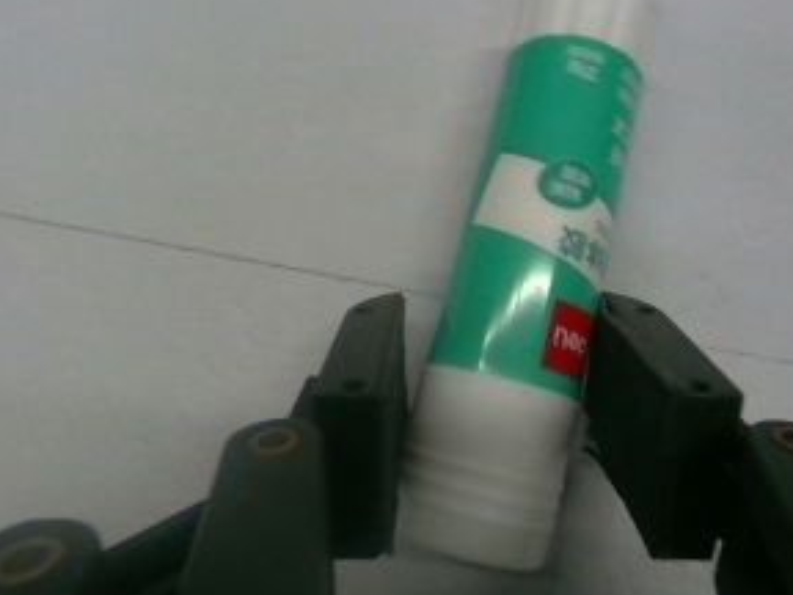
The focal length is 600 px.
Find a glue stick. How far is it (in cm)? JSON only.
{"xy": [488, 439], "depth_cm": 7.9}
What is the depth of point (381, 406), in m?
0.07
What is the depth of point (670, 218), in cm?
11.7
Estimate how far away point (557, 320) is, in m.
0.08
